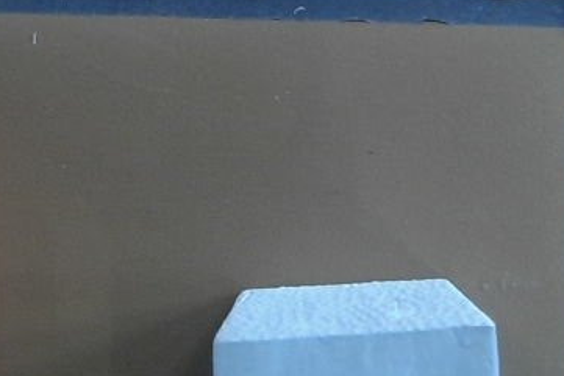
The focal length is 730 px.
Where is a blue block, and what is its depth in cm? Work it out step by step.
Location: (383, 368)
Opposite edges: (214, 367), (497, 367)
Apparent size = 497 - 214 = 283 px
Actual size ≈ 5.7 cm
Distance = focal length · actual size / apparent size = 730 · 5.7 / 283 = 14.7 cm
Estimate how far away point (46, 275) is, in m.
0.208
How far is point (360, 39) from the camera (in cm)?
21.8
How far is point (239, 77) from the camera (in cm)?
21.6
